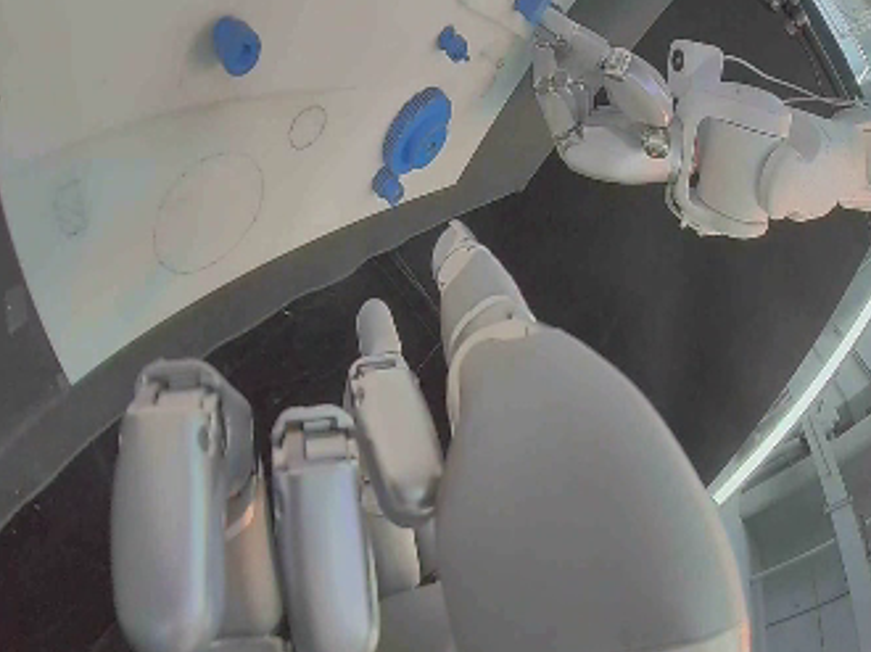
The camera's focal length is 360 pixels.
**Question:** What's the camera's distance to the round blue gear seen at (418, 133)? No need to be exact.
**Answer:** I'd estimate 9 inches.

